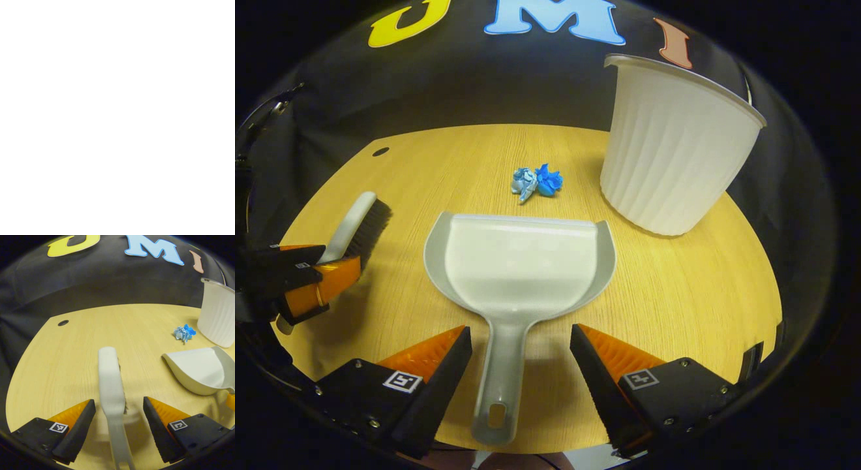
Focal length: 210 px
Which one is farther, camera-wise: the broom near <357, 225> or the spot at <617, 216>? the spot at <617, 216>
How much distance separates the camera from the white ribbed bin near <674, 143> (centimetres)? 16 cm
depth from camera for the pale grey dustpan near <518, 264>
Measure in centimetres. 21 cm
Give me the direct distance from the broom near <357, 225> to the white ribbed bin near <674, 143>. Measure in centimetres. 36 cm
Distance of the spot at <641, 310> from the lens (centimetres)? 19 cm
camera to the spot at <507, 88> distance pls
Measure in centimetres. 38 cm
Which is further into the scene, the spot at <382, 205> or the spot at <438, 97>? the spot at <438, 97>
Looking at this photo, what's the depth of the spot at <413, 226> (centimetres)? 22 cm
